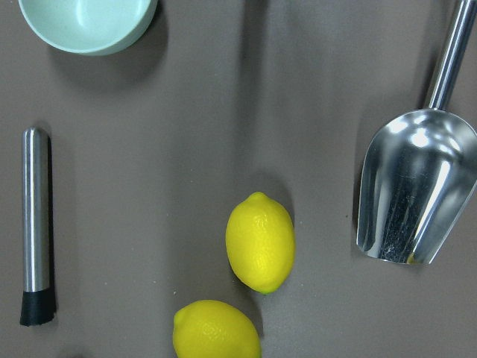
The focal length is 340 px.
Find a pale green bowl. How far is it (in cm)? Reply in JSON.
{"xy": [93, 27], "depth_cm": 36.6}
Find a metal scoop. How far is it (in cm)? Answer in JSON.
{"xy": [419, 174], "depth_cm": 30.9}
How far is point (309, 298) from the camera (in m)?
0.352
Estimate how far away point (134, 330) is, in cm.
37.3
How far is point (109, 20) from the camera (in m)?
0.365
